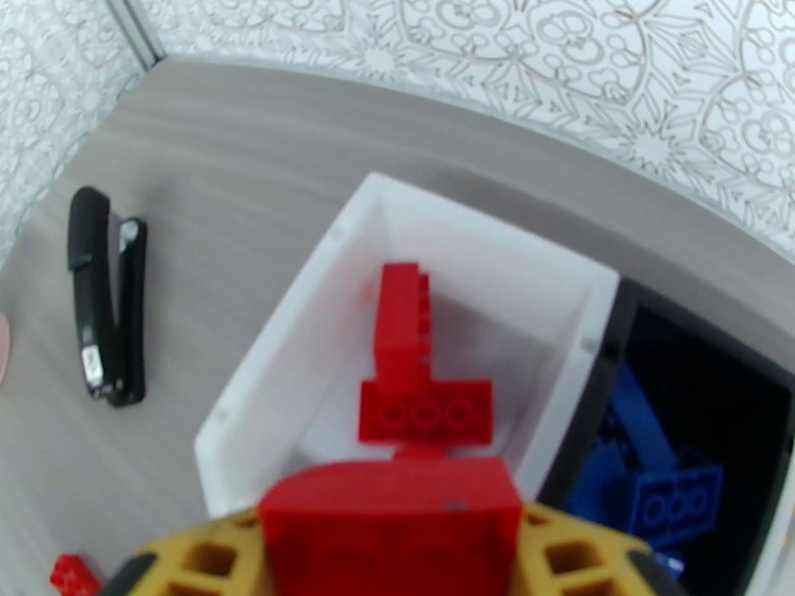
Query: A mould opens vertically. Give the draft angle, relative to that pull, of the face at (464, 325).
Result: 87 deg.
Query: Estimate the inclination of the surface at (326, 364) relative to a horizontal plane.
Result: 89 deg.
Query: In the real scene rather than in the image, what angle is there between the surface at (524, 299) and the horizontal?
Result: 87 deg.
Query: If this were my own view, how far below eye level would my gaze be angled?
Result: 65 deg.
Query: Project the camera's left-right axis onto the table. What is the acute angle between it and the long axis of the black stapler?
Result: 75 deg.
